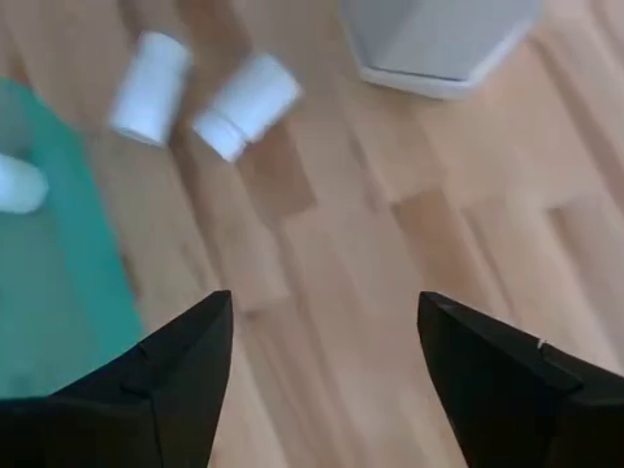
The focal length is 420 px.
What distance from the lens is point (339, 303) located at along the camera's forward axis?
292 mm

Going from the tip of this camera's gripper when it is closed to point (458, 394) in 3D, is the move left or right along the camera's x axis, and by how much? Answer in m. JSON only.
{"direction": "right", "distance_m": 0.025}

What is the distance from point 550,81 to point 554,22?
42 mm

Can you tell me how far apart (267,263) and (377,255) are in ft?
0.25

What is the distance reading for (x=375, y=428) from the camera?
0.28 meters

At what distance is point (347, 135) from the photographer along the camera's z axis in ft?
0.99

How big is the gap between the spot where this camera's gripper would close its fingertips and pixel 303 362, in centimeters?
19.4

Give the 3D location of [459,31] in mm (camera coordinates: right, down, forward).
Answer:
(74, -102, 215)

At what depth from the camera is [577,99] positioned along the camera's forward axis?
0.29m

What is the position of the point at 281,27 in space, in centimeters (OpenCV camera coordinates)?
(-2.3, -15.5, 31.4)

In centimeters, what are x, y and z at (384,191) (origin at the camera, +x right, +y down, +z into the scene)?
(5.0, -2.9, 29.6)

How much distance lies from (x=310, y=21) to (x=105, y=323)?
0.26 meters

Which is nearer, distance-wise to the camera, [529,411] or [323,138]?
[529,411]

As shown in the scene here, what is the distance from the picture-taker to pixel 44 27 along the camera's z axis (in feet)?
1.09

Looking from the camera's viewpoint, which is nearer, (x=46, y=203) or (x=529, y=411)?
(x=529, y=411)

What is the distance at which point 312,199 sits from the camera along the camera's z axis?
300 mm

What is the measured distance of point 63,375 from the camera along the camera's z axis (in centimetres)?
30.2

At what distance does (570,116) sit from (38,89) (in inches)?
15.74

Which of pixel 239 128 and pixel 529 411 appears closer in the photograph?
pixel 529 411

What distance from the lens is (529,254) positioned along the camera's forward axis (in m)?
0.28

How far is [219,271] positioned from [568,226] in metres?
0.24

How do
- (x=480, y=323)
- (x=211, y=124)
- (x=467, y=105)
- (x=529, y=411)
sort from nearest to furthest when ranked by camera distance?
(x=529, y=411), (x=480, y=323), (x=211, y=124), (x=467, y=105)

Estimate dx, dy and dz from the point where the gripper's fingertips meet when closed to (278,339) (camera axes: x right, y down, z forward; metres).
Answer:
(-0.029, 0.055, 0.183)

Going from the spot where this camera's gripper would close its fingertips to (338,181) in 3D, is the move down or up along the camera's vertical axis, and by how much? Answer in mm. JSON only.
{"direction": "up", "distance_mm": 56}

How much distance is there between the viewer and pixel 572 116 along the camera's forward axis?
0.949 feet

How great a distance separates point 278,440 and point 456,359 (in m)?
0.24

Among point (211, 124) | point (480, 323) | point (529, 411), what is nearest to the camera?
point (529, 411)
